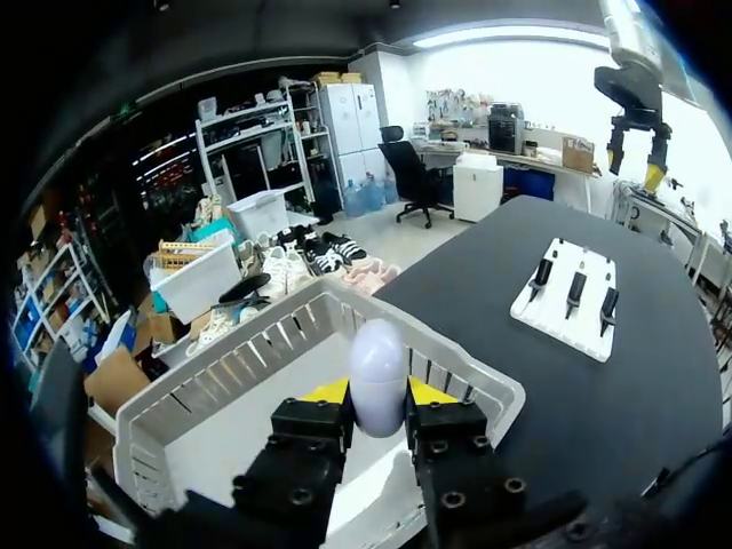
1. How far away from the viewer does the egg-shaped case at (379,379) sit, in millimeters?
83
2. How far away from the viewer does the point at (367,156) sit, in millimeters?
3124
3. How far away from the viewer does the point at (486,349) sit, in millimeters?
255
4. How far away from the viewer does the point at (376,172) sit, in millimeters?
3326
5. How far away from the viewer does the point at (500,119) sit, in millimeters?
2008
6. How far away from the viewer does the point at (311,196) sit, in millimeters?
2914
